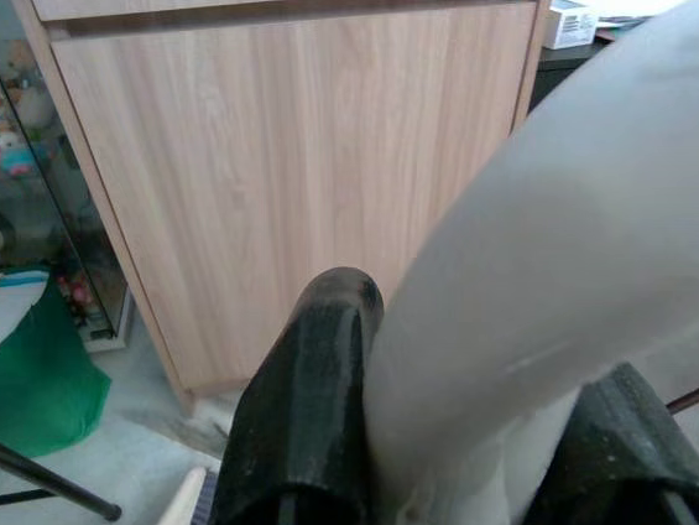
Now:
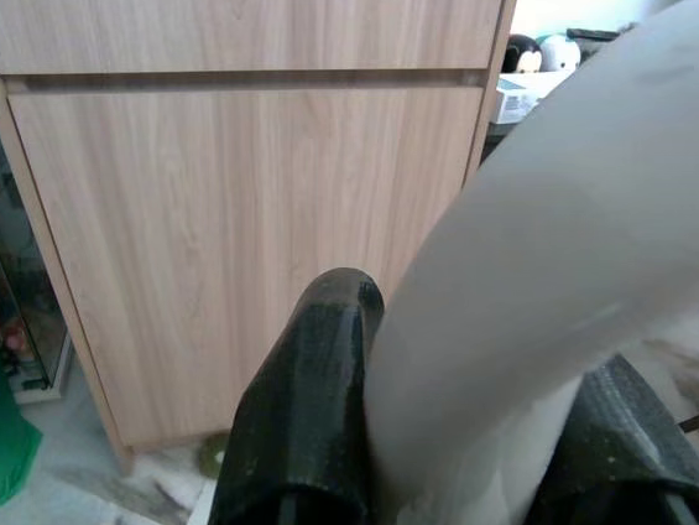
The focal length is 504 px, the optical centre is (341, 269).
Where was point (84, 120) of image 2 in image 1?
[124, 63]
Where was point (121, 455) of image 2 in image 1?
[183, 397]
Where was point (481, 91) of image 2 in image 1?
[534, 6]
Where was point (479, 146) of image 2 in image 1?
[532, 72]
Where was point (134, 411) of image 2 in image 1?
[191, 356]
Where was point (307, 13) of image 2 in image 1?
out of view
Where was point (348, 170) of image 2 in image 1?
[391, 103]
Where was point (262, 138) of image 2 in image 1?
[301, 72]
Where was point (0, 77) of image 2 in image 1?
[42, 24]
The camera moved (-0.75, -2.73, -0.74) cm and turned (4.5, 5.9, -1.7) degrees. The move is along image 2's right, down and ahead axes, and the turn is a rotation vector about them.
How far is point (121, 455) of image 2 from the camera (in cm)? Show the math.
Match in image 1: (183, 397)
Lens distortion: small
With the camera's turn undone = (183, 397) rotated by (-4.5, -5.9, 1.7) degrees = (115, 440)
Disparity in y = 440 - 455 = -15 px
Pixels from centre = 440 - 269 = 171 px
Depth = (focal length * move down - pixels from centre * move ahead) / disparity = (504 * (-2.73) - 171 * (-0.74)) / (-15) = (-1375.92 - (-126.54)) / (-15) = -1249.38 / (-15) = 83.3 cm
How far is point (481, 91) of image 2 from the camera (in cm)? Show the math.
Match in image 1: (534, 6)
Lens distortion: small
With the camera's turn undone = (534, 6) rotated by (-4.5, -5.9, 1.7) degrees = (477, 67)
Disparity in y = 67 - 91 = -24 px
Pixels from centre = 67 - 269 = -202 px
Depth = (focal length * move down - pixels from centre * move ahead) / disparity = (504 * (-2.73) - (-202) * (-0.74)) / (-24) = (-1375.92 - 149.48) / (-24) = -1525.4 / (-24) = 63.6 cm
